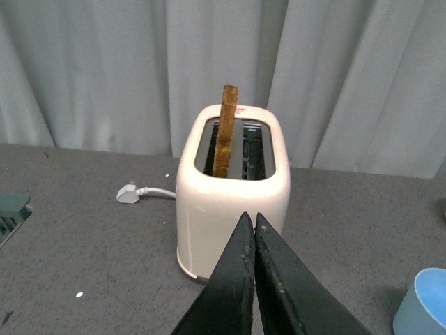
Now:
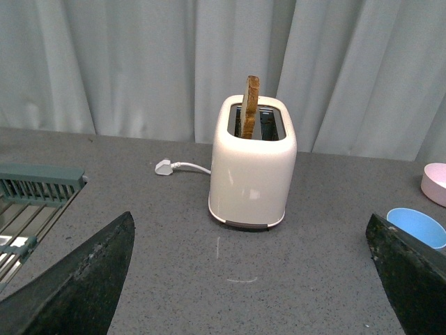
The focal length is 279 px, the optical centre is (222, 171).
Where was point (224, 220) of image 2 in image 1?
[194, 276]
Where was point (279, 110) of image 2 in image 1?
[268, 127]
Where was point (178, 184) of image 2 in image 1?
[144, 216]
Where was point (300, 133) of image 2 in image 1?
[298, 145]
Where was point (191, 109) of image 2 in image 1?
[166, 118]
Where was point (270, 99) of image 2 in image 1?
[258, 110]
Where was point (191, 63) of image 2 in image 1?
[163, 62]
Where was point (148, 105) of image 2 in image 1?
[113, 113]
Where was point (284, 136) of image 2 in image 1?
[273, 171]
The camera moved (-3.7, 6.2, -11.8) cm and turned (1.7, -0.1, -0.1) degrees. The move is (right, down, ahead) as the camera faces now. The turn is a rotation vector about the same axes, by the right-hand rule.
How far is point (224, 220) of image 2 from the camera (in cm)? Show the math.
Match in image 1: (194, 276)
Lens distortion: small
Without the rotation = (194, 276) rotated by (-1.7, 0.1, 0.1) degrees = (194, 285)
Shift in y = 285 − 220 = 65 px
Pixels from centre = 285 − 171 = 114 px
Depth = (focal length × move down − pixels from centre × move ahead) ÷ shift = (279 × 6.2 − 114 × (-11.8)) ÷ 65 = (1729.8 − (-1345.2)) ÷ 65 = 3075 ÷ 65 = 47.3 cm
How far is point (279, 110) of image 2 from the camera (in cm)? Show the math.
Match in image 1: (268, 127)
Lens distortion: small
Without the rotation = (268, 127) rotated by (-1.7, 0.1, 0.1) degrees = (268, 136)
Shift in y = 136 − 110 = 26 px
Pixels from centre = 136 − 171 = -35 px
Depth = (focal length × move down − pixels from centre × move ahead) ÷ shift = (279 × 6.2 − (-35) × (-11.8)) ÷ 26 = (1729.8 − 413) ÷ 26 = 1316.8 ÷ 26 = 50.6 cm
